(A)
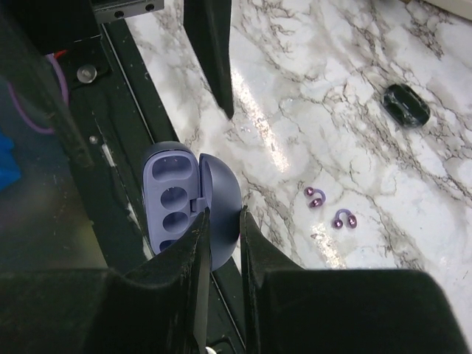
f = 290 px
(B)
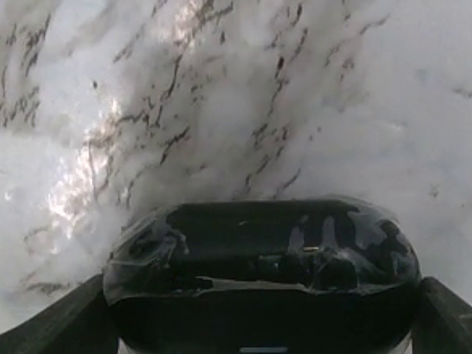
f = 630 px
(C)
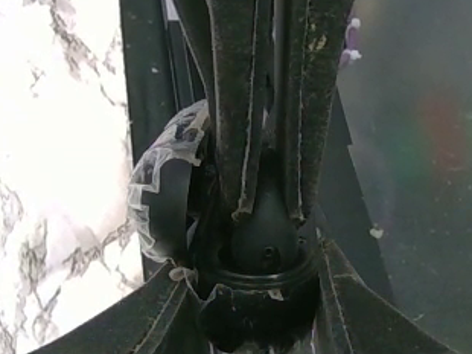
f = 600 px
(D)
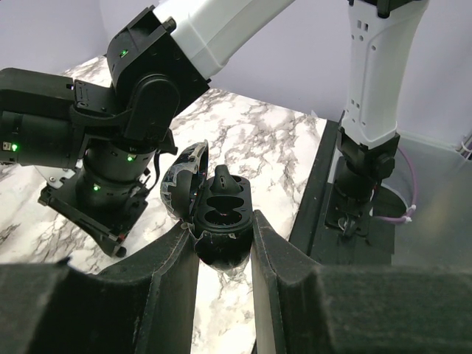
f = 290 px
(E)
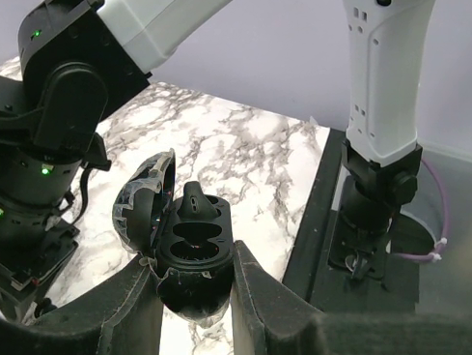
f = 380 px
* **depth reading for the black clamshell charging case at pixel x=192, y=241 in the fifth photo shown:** 12.0 cm.
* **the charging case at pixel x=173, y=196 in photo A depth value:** 14.4 cm.
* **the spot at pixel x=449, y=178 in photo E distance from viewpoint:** 67.1 cm.
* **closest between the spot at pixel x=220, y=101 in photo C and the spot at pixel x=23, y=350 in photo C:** The spot at pixel x=220, y=101 in photo C.
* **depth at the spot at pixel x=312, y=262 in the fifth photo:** 49.1 cm.
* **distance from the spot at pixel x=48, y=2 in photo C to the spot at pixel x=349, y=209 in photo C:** 27.3 cm.
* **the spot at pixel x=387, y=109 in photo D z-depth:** 37.2 cm.
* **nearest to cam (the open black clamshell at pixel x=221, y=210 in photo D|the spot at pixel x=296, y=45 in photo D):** The open black clamshell at pixel x=221, y=210 in photo D.
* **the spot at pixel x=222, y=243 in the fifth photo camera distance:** 11.8 cm.
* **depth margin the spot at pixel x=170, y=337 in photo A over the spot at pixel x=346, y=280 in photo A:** 2.8 cm.
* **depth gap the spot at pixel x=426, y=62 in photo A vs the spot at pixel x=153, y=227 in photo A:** 25.1 cm.
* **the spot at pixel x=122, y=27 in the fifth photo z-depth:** 21.5 cm.
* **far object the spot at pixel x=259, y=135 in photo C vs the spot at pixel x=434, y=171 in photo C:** The spot at pixel x=434, y=171 in photo C.
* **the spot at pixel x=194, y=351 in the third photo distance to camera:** 11.1 cm.
